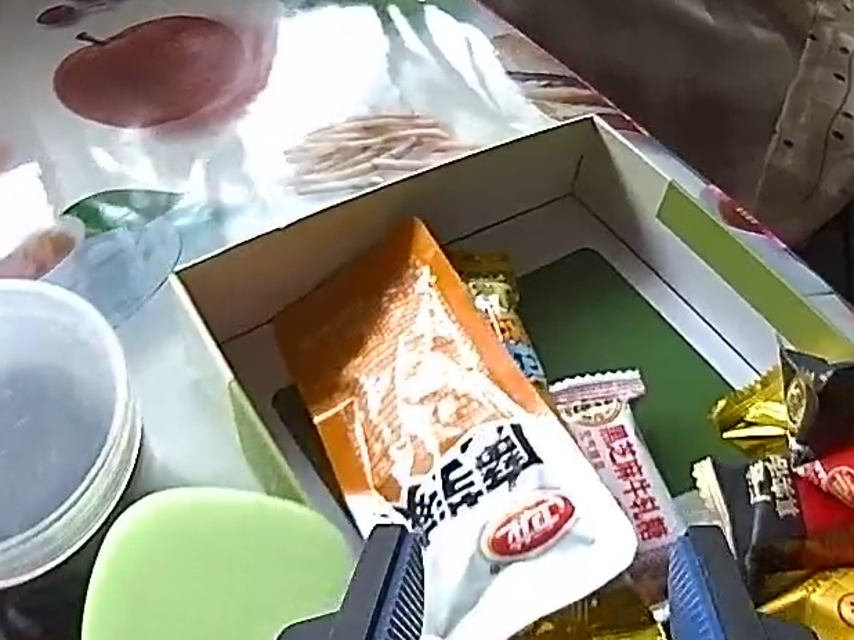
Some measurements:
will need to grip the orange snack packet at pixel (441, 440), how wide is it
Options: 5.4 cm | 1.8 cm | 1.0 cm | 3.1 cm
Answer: 5.4 cm
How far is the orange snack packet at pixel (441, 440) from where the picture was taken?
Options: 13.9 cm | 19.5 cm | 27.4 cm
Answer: 19.5 cm
